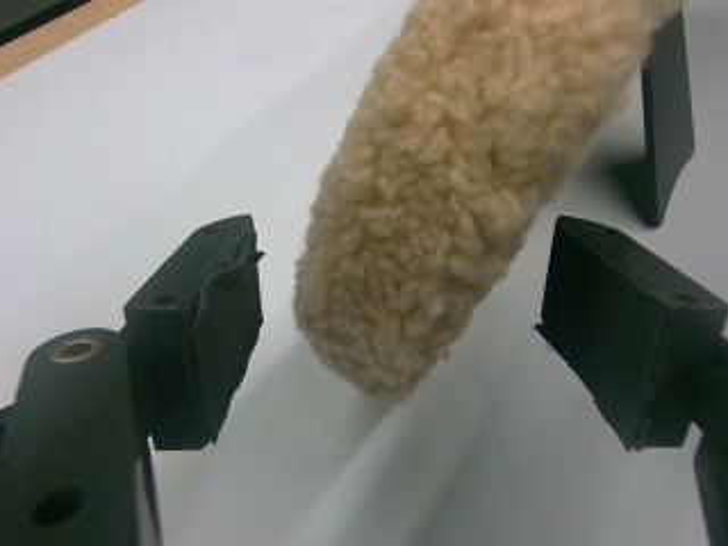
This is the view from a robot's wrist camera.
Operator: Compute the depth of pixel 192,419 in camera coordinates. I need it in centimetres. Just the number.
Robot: 8.3
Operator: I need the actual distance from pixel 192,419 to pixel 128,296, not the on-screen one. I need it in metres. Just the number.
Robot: 0.125
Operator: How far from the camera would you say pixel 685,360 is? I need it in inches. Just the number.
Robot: 3.0
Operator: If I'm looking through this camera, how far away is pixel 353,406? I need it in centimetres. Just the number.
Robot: 15.2
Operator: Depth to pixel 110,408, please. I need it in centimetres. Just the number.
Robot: 6.5
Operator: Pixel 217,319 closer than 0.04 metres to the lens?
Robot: nope
